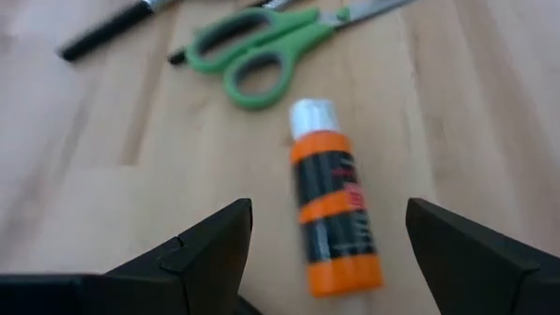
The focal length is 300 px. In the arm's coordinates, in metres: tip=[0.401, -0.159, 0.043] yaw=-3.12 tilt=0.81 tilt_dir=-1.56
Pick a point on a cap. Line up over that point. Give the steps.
Cap: pixel (313, 117)
Going straight down, the gripper lands at: (325, 225)
Error right in the picture ≈ -0.005 m
Error up in the picture ≈ 0.058 m
Picture right, in the arm's axes = (cos(yaw), sin(yaw)) = (cos(-3.12), sin(-3.12)) = (-1.000, -0.022)
Picture up, in the arm's axes = (-sin(yaw), cos(yaw)) = (0.022, -1.000)
Move = error right * picture right + error up * picture up = -0.005 * (-1.000, -0.022) + 0.058 * (0.022, -1.000) = (0.006, -0.058) m
Goal = tip + move = (0.401, -0.159) + (0.006, -0.058) = (0.407, -0.217) m
Distance to move = sqrt(0.006^2 + (-0.058)^2) = 0.058 m
Lined up before the move (within 0.02 m)? 0.058 >= 0.02, so no
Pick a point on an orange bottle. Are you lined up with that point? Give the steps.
Orange bottle: pixel (344, 269)
Going straight down, the gripper lands at: (325, 225)
Error right in the picture ≈ 0.007 m
Error up in the picture ≈ -0.018 m
Picture right, in the arm's axes = (cos(yaw), sin(yaw)) = (cos(-3.12), sin(-3.12)) = (-1.000, -0.022)
Picture up, in the arm's axes = (-sin(yaw), cos(yaw)) = (0.022, -1.000)
Move = error right * picture right + error up * picture up = 0.007 * (-1.000, -0.022) + (-0.018) * (0.022, -1.000) = (-0.007, 0.018) m
Goal = tip + move = (0.401, -0.159) + (-0.007, 0.018) = (0.394, -0.141) m
Distance to move = sqrt((-0.007)^2 + 0.018^2) = 0.019 m
Lined up (within 0.02 m)? 0.019 < 0.02, so yes
